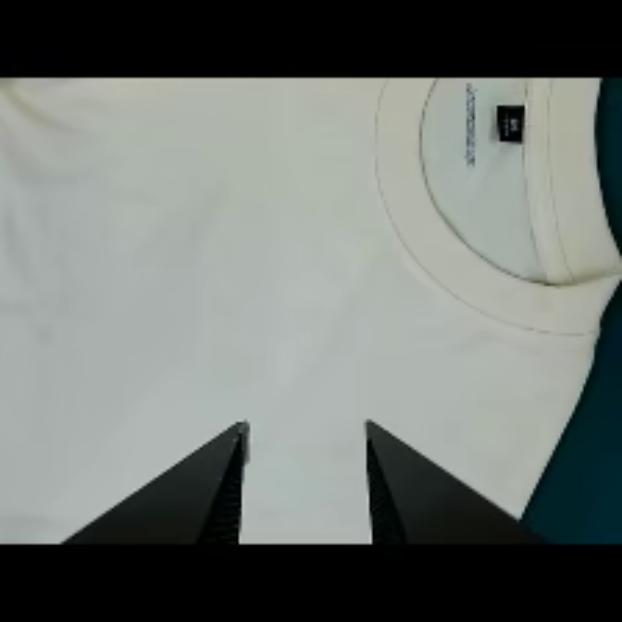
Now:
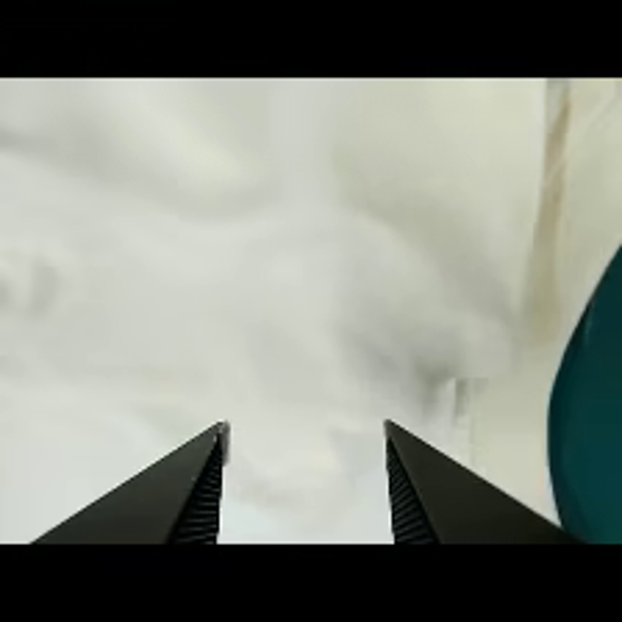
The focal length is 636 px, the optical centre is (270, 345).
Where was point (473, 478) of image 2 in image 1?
on the gripper
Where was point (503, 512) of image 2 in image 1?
on the gripper
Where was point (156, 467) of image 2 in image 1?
on the gripper
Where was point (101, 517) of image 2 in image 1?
on the gripper
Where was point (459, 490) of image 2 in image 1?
on the gripper
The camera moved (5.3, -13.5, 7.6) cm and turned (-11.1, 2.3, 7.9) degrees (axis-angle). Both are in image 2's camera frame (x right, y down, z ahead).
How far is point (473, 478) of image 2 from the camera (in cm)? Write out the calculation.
Match in image 1: it moves with the camera, so can't triangulate
Depth by eye ≈ 12.6 cm
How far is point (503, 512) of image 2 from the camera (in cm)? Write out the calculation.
Match in image 1: it moves with the camera, so can't triangulate
Depth by eye ≈ 11.2 cm
